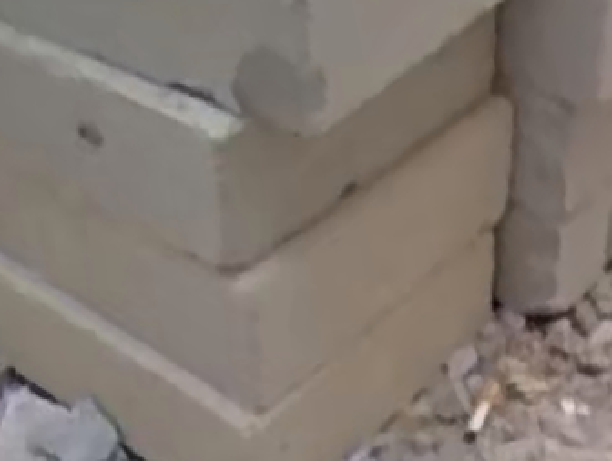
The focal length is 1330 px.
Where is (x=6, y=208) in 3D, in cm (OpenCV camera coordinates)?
(-15.3, -1.1, 67.4)

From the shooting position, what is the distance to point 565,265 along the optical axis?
0.734m

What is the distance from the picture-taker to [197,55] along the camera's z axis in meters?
0.532

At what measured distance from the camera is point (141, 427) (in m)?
0.668

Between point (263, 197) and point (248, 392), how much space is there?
95 millimetres

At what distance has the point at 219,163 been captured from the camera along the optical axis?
0.538m

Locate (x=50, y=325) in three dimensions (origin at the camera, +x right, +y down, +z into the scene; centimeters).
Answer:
(-13.3, 4.9, 69.0)

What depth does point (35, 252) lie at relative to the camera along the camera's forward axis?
0.672m

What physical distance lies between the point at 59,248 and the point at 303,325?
0.434ft

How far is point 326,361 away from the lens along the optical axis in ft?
2.088

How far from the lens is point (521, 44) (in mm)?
637

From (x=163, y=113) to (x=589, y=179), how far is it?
0.265 m

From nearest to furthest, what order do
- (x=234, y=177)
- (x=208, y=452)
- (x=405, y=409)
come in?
(x=234, y=177) → (x=208, y=452) → (x=405, y=409)

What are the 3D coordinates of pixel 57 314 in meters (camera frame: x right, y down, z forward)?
(-0.127, 0.043, 0.680)

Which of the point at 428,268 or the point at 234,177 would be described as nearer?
the point at 234,177

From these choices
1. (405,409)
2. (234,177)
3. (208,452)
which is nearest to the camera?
(234,177)

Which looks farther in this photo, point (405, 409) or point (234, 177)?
point (405, 409)

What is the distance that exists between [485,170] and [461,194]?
0.018 metres

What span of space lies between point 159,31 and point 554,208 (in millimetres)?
266

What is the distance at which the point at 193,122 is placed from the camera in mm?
533

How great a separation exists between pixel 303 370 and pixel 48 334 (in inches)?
5.98

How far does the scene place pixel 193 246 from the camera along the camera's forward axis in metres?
0.574
